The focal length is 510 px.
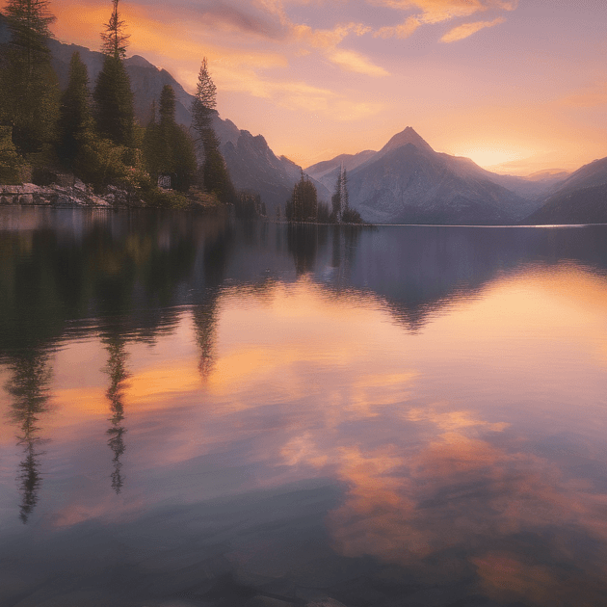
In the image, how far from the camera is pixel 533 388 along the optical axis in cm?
1730

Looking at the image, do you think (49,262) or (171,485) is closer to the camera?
(171,485)

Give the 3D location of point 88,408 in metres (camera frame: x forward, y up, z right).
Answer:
(14.86, -2.64, -5.59)

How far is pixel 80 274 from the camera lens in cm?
3822

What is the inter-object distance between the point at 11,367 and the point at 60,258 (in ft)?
97.0

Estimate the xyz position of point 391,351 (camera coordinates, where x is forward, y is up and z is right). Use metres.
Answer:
(22.37, -1.99, 3.90)

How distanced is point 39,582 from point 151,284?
29871 millimetres

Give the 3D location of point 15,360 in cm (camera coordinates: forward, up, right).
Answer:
(1869, -174, -940)

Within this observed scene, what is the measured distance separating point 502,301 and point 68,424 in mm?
32234

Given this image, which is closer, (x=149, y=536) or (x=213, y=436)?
(x=149, y=536)

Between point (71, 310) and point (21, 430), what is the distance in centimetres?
1484

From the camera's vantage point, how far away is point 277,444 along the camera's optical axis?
41.9 feet

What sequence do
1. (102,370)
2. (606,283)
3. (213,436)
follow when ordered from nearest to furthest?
1. (213,436)
2. (102,370)
3. (606,283)

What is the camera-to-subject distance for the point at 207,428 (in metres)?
13.7

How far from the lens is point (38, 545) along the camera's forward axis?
29.0 ft

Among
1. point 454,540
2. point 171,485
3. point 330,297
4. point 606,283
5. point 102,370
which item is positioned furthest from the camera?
point 606,283

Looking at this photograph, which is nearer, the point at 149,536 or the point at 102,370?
the point at 149,536

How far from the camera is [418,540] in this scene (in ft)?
29.1

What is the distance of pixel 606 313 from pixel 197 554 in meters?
32.0

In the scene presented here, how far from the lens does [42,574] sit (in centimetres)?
812

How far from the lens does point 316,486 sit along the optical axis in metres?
10.8

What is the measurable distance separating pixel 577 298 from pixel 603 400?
26.7 metres

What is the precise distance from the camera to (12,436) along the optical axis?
12.8 m
